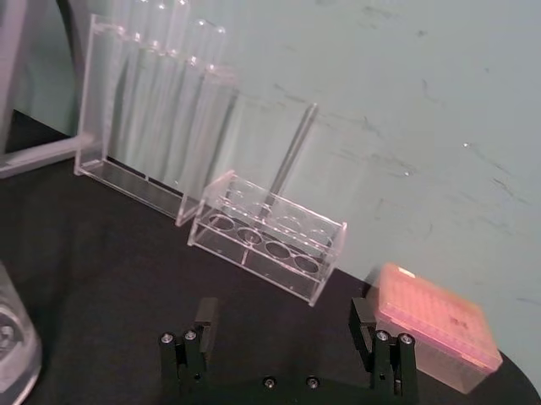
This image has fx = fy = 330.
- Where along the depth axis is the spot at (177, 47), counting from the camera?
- 0.346 meters
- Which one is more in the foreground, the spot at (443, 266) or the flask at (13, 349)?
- the flask at (13, 349)
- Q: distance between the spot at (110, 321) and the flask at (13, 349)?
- 0.080 meters
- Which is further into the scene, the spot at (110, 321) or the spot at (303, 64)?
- the spot at (303, 64)
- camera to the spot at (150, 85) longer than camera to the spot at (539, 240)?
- yes
